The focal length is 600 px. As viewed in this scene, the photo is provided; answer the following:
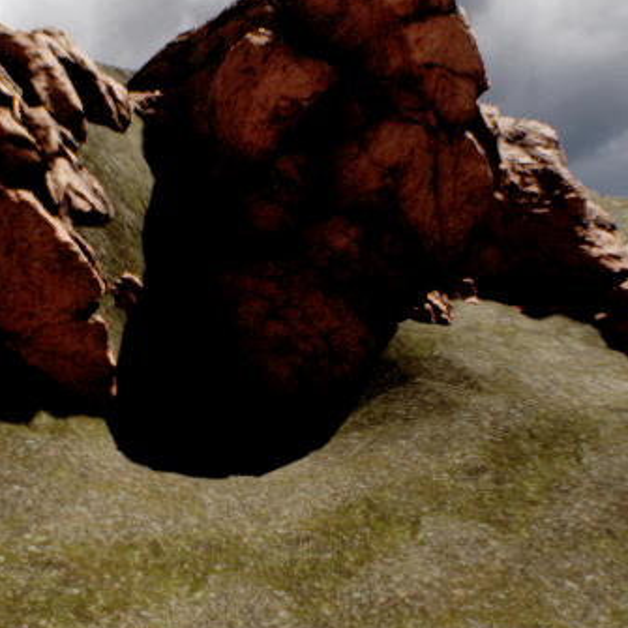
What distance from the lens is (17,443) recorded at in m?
7.45

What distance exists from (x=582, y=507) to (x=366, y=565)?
3.27 m

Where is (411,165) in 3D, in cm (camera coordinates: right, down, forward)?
(204, -314, 1411)

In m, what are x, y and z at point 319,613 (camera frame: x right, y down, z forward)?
(0.07, 3.33, 6.32)

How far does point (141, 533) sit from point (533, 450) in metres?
5.91

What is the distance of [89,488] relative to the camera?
7.26 meters

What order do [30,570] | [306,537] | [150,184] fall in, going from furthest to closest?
[150,184] → [306,537] → [30,570]

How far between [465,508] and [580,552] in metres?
1.42

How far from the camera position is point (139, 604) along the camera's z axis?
5.78 meters

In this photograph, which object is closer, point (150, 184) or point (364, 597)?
point (364, 597)

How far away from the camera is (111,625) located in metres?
5.42

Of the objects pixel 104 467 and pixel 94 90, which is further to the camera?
pixel 94 90

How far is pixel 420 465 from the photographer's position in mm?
9021

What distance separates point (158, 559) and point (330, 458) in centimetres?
398

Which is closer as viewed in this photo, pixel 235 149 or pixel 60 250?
pixel 60 250

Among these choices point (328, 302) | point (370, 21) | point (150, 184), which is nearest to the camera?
point (328, 302)

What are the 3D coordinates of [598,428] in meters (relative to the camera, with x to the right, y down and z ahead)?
(4.35, 1.83, 9.76)

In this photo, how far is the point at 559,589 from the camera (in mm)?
7134

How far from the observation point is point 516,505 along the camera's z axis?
27.4 ft

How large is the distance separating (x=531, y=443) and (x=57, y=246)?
7.70 metres

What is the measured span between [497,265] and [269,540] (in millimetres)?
10353

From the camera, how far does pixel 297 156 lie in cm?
1438

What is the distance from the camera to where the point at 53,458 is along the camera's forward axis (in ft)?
24.5
